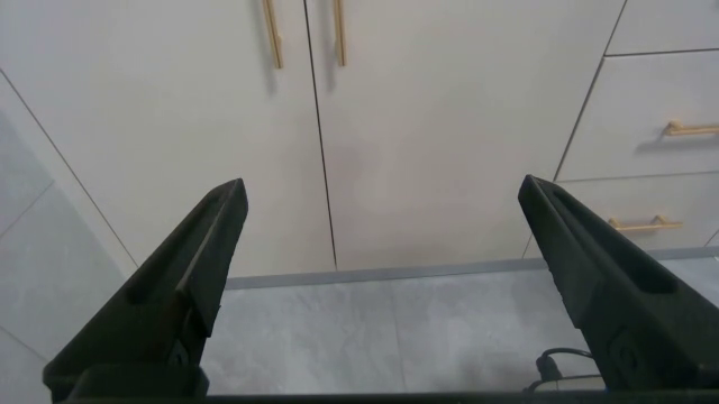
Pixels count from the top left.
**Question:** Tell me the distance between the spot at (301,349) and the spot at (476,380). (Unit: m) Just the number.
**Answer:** 0.354

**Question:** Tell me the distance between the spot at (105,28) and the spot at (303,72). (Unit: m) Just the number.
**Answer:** 0.235

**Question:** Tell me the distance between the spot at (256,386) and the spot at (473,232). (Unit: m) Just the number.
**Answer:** 0.520

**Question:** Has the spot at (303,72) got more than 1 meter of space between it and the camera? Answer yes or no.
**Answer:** No

